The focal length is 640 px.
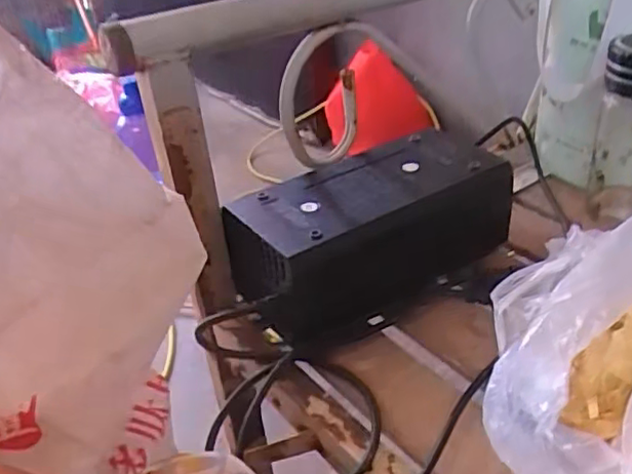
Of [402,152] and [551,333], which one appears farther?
[402,152]

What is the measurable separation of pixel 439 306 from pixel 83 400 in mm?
268

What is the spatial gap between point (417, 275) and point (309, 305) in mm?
102

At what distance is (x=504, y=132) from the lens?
64.3 cm

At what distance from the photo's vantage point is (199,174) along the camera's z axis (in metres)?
0.475

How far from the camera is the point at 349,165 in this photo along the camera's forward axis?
1.697ft

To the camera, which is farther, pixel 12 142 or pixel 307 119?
pixel 307 119

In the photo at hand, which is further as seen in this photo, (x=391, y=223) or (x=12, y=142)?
(x=391, y=223)

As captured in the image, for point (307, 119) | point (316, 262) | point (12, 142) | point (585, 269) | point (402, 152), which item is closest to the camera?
point (12, 142)

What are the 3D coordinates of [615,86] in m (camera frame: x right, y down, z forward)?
(0.213, -0.107, 0.443)

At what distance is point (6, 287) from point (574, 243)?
0.352 meters

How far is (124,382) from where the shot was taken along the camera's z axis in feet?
1.034

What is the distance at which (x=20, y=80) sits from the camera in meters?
0.283

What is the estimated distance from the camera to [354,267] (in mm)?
479

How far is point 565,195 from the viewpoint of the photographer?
592 millimetres

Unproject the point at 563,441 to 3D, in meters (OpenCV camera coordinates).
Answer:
(0.143, 0.118, 0.363)

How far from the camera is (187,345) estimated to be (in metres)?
1.066

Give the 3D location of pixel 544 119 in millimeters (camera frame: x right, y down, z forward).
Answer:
(219, -113, 602)

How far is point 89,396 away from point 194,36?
0.709 ft

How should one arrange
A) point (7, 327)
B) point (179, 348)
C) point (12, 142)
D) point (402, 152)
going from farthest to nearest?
point (179, 348), point (402, 152), point (7, 327), point (12, 142)

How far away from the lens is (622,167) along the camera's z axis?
0.557m

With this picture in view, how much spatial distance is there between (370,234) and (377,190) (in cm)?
5.1

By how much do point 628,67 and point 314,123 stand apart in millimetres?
1206
